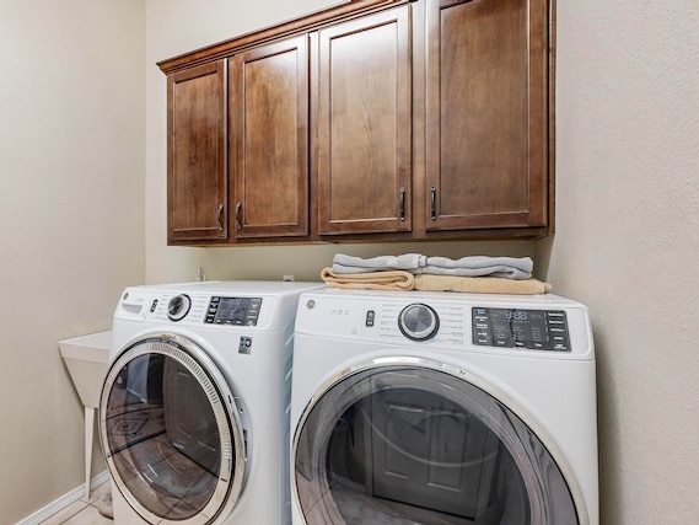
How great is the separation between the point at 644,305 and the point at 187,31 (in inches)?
108

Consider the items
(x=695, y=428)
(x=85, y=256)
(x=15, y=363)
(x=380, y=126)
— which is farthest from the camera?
(x=85, y=256)

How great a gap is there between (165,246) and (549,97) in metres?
2.27

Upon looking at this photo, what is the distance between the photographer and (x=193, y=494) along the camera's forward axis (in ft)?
3.57

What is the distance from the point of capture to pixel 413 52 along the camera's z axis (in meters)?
1.29

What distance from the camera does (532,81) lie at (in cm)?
114

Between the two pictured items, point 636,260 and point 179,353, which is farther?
point 179,353

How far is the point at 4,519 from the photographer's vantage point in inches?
60.8

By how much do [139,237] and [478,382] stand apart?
2307 mm

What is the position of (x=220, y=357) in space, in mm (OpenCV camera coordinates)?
(-400, 294, 1049)

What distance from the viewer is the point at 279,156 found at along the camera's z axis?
1.55 m

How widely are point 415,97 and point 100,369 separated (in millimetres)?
1964

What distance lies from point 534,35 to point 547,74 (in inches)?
5.6

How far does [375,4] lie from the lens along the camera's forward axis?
52.9 inches

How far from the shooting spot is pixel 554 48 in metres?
1.13

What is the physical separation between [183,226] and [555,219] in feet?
5.60

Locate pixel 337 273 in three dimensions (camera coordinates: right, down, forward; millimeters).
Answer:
(-45, 41, 1245)

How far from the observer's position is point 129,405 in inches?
47.2

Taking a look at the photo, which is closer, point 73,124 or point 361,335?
point 361,335

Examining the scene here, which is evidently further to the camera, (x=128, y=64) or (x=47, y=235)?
(x=128, y=64)

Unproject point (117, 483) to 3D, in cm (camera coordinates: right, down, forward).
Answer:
(-82, 78, 120)

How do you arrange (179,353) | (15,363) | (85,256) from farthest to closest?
1. (85,256)
2. (15,363)
3. (179,353)

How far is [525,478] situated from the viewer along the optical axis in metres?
0.71
